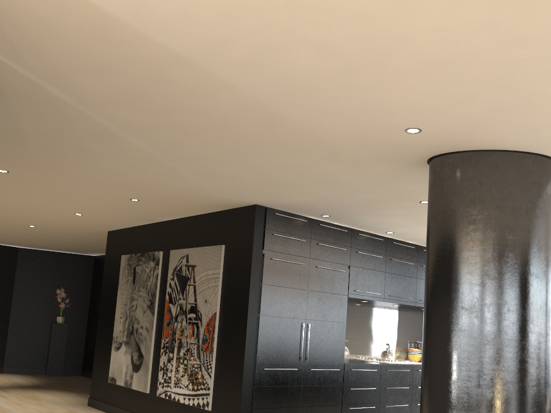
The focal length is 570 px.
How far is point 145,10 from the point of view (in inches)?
99.8

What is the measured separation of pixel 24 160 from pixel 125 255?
3408 millimetres

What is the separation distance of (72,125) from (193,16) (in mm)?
1903

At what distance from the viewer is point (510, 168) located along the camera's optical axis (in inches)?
156

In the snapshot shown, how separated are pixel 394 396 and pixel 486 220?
14.2 ft

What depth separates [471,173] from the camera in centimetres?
400

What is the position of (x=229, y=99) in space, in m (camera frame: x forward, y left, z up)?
(3.44, 0.27, 0.63)

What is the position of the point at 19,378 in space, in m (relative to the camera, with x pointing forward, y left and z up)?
(11.09, 5.17, -3.47)

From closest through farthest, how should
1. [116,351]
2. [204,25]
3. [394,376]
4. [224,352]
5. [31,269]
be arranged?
[204,25] → [224,352] → [394,376] → [116,351] → [31,269]

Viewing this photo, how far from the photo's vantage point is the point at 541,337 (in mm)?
3765

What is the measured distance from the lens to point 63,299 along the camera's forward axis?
1252 cm

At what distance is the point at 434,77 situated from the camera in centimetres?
297

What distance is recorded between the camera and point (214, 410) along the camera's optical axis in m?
6.10

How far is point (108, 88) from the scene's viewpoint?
11.1ft

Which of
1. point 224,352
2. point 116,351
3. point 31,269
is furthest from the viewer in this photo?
point 31,269

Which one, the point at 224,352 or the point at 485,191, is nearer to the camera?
the point at 485,191

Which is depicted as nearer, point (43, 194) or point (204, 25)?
point (204, 25)

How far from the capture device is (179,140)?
425cm

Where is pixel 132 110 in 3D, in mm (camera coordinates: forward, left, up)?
(3723, 929, 619)

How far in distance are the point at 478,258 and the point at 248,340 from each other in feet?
9.46

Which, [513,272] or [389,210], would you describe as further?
[389,210]

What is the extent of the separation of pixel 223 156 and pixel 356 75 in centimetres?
179

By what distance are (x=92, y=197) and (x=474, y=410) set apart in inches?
184
